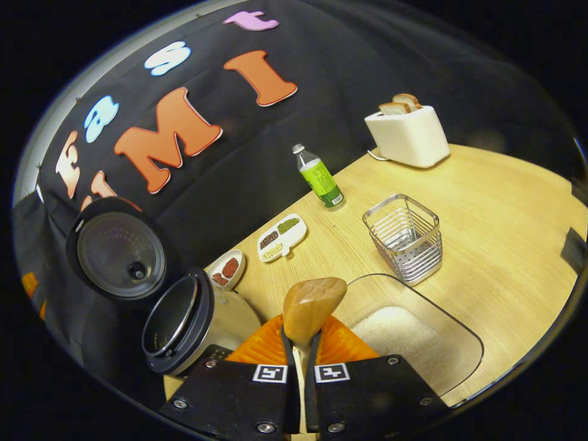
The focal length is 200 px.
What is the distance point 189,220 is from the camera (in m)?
0.676

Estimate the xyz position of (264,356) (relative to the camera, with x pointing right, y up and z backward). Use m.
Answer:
(-0.015, -0.078, -0.076)

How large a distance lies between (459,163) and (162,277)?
72.3 cm

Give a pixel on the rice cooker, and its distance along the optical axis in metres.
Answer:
(181, 325), 0.186 metres

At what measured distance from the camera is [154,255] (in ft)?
1.005

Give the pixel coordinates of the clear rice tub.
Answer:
(444, 343)

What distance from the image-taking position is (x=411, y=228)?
275mm

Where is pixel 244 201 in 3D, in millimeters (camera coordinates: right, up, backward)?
(-185, 81, -702)

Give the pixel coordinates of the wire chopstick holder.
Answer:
[405, 236]

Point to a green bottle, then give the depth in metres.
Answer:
(321,178), 0.453 metres

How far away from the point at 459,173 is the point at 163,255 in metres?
0.655

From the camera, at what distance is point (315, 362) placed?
69 millimetres

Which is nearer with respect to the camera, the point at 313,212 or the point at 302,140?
the point at 313,212

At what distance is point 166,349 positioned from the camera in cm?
16.2

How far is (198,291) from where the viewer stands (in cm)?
24.3

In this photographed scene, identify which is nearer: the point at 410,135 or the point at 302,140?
the point at 410,135

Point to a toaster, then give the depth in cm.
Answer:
(408, 135), 34.3 cm

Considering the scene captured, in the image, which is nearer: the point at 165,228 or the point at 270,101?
the point at 270,101

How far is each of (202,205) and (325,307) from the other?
68.1 centimetres

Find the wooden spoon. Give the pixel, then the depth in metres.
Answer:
(312,306), 0.094 metres

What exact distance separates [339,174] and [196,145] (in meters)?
0.518

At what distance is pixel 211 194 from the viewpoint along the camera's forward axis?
65.4cm

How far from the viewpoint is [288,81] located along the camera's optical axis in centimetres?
52.3
